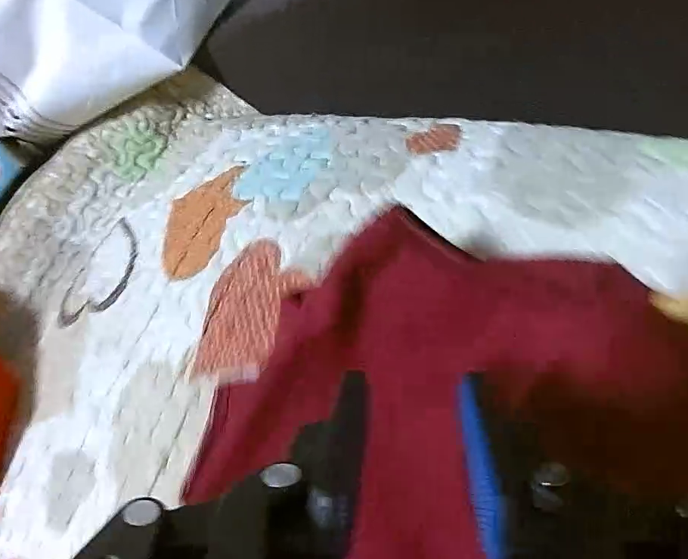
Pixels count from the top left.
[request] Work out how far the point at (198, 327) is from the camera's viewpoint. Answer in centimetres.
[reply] about 29.9 cm
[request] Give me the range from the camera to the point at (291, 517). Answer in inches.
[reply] about 3.0 in
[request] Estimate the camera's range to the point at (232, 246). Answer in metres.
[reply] about 0.327 m
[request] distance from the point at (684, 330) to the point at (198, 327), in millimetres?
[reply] about 276 mm
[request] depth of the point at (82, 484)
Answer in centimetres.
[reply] about 26.7 cm
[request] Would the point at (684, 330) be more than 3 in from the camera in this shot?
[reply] yes
